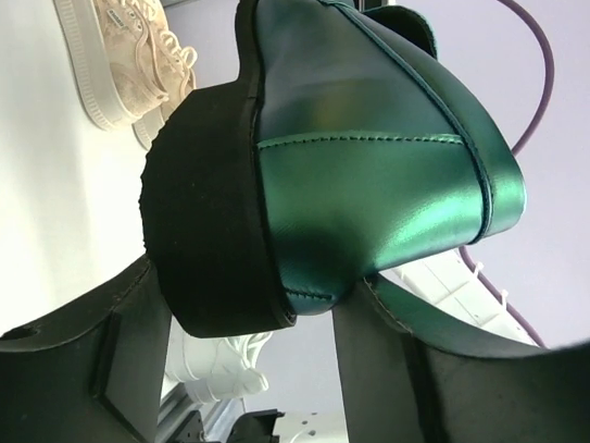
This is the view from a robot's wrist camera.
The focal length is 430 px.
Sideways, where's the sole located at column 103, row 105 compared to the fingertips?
Probably 17.5 cm left.
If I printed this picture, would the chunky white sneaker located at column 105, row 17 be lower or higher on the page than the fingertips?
The chunky white sneaker located at column 105, row 17 is higher in the picture.
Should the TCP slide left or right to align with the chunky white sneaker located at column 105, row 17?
I'm going with left.
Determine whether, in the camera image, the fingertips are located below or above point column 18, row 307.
In the camera image, the fingertips are above point column 18, row 307.
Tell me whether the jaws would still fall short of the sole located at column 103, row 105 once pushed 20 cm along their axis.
yep
